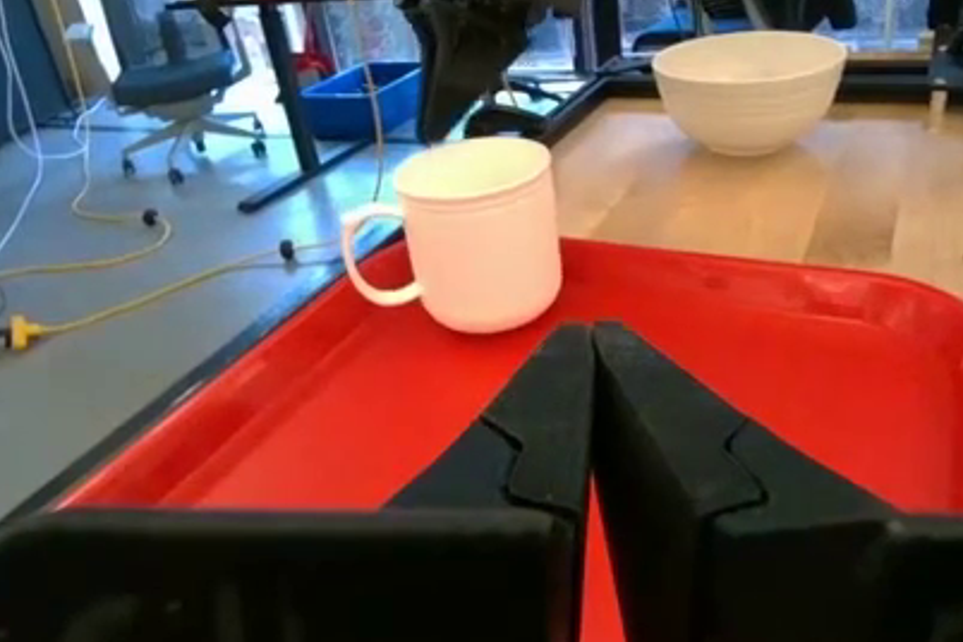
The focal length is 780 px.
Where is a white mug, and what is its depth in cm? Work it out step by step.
Position in the image: (473, 185)
Edge pixels: (441, 147), (457, 328)
Apparent size = sqrt((457 - 441)**2 + (328 - 147)**2) = 182 px
Actual size ~ 10.3 cm
Depth = focal length * actual size / apparent size = 780 * 10.3 / 182 = 44.1 cm
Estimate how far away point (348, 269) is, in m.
0.441
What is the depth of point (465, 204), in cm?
39.2
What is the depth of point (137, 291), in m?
2.540
